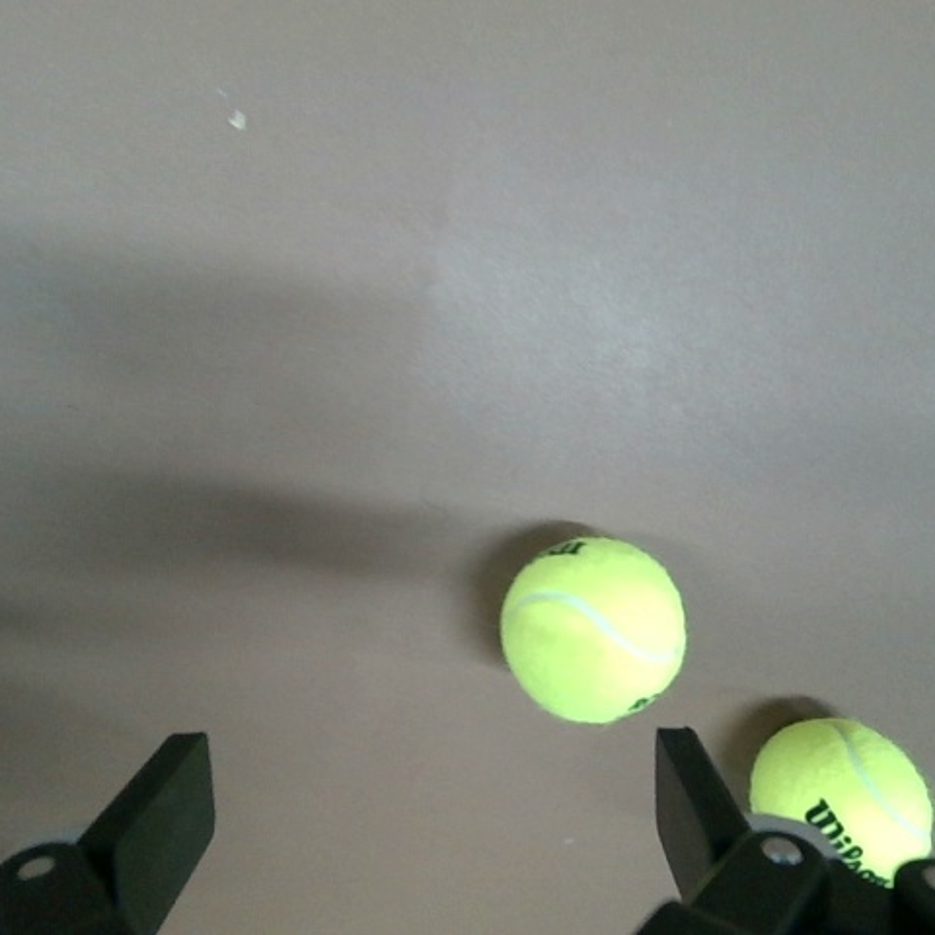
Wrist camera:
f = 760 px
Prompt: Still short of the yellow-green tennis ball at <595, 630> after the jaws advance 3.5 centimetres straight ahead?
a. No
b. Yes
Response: b

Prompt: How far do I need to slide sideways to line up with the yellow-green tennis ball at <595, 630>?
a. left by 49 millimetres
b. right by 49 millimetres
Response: b

